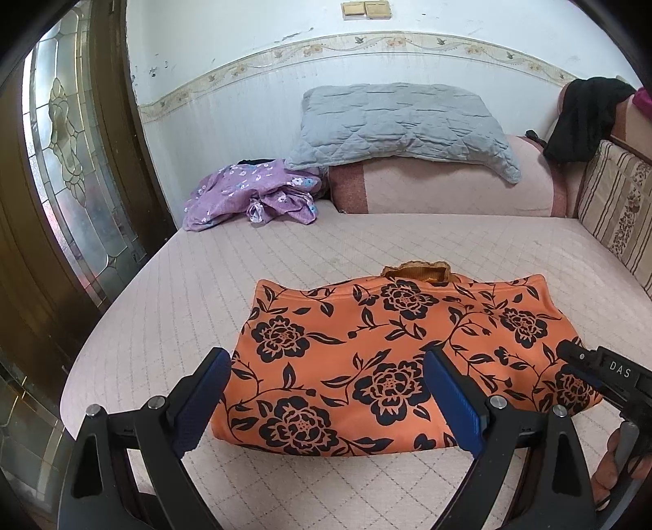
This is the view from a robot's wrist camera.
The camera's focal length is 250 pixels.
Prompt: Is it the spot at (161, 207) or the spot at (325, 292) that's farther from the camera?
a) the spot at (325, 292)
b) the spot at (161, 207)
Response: b

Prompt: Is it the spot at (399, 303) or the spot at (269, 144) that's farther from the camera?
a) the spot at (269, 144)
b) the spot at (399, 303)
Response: a

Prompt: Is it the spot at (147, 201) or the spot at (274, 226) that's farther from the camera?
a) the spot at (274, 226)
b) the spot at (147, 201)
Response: b

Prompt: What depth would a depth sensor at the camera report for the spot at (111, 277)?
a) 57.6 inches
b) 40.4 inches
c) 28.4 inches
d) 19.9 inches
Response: c

